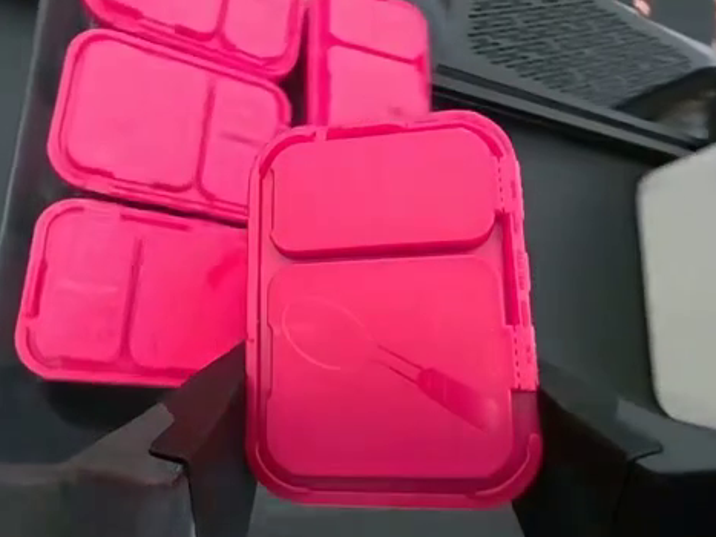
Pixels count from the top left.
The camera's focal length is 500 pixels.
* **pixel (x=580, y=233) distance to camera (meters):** 0.35
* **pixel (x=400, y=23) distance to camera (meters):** 0.18
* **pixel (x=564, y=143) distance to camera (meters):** 0.35
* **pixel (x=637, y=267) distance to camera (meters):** 0.37
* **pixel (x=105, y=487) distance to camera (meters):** 0.04
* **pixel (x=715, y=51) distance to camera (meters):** 2.12
